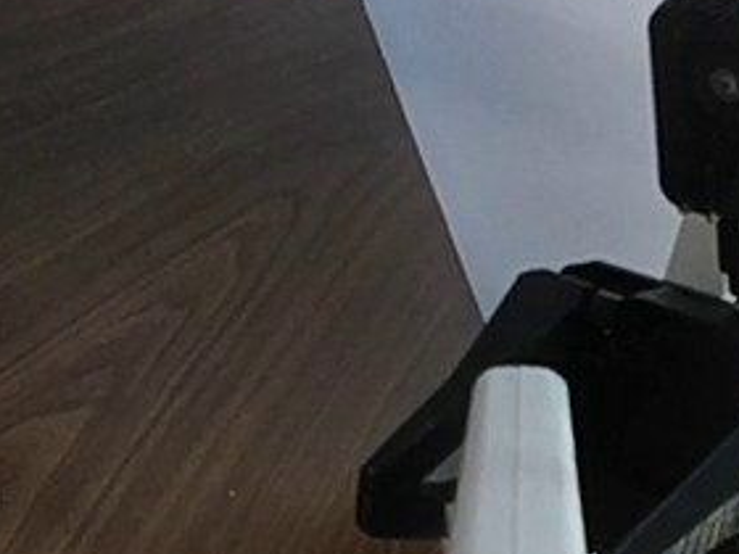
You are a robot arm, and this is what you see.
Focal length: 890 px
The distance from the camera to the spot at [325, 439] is 47.1 cm.
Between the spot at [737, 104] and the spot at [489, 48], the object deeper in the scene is the spot at [489, 48].
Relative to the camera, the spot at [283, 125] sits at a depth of 52.8 cm.
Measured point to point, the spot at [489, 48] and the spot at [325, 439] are 41.2 cm apart.
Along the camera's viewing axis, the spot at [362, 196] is 61.0 cm out.
